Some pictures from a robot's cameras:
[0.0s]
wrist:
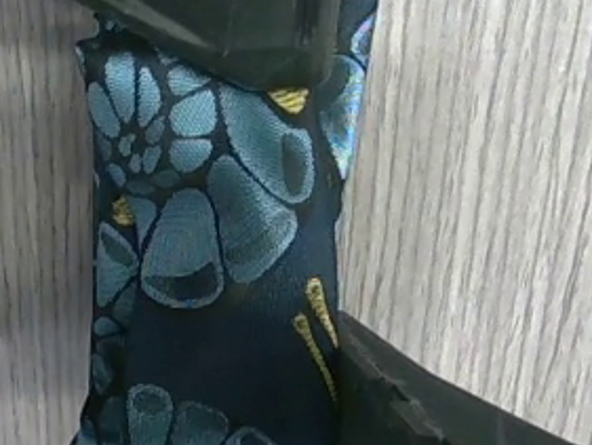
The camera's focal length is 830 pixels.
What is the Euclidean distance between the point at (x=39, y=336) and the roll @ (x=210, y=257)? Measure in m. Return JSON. {"result_m": 0.052}
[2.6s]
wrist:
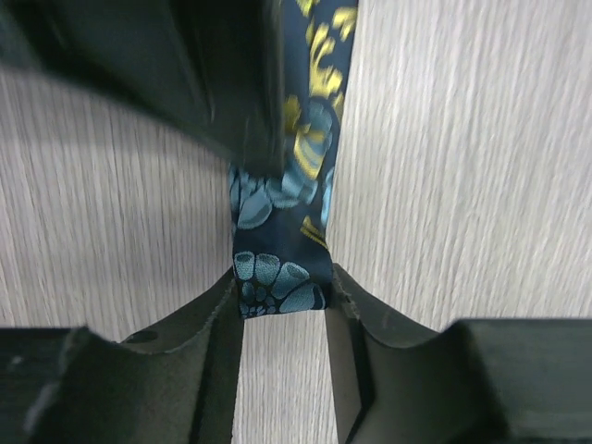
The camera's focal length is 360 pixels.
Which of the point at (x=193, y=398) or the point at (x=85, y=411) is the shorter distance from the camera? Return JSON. {"result": "point at (x=85, y=411)"}
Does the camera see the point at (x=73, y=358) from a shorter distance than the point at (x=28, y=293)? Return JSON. {"result": true}
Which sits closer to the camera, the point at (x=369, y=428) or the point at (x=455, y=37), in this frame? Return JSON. {"result": "point at (x=369, y=428)"}
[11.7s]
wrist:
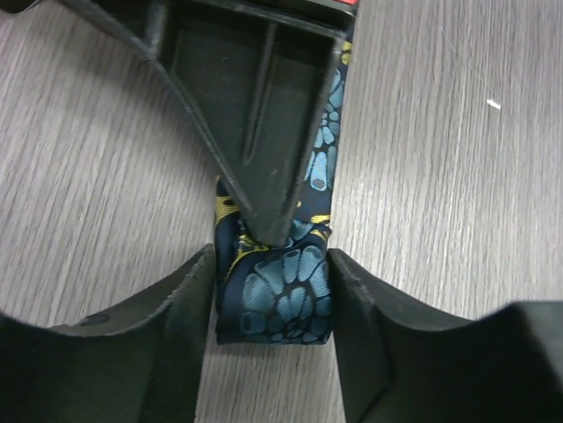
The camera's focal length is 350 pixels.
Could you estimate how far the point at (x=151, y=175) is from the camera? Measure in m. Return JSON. {"result_m": 0.155}
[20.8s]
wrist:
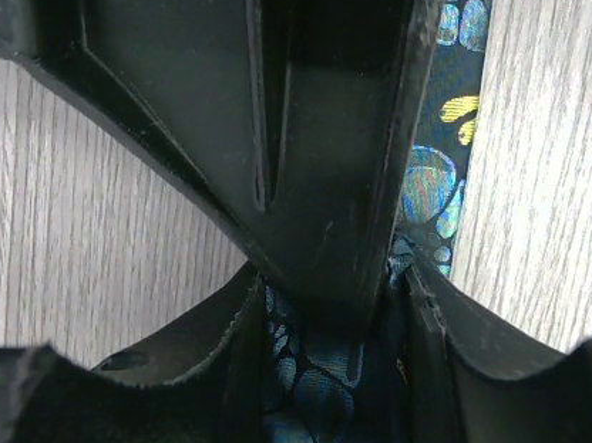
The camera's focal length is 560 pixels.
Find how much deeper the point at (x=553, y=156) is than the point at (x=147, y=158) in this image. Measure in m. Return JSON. {"result_m": 0.043}
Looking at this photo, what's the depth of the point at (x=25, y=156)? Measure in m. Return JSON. {"result_m": 0.164}
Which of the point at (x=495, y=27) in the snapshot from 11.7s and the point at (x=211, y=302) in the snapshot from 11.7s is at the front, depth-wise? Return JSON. {"result": "point at (x=211, y=302) in the snapshot from 11.7s"}
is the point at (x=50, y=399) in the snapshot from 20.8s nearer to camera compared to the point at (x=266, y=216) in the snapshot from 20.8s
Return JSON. {"result": true}
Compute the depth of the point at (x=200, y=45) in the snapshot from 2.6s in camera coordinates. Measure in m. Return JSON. {"result_m": 0.092}
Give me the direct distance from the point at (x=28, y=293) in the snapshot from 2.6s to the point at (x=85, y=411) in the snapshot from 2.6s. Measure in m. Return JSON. {"result_m": 0.163}
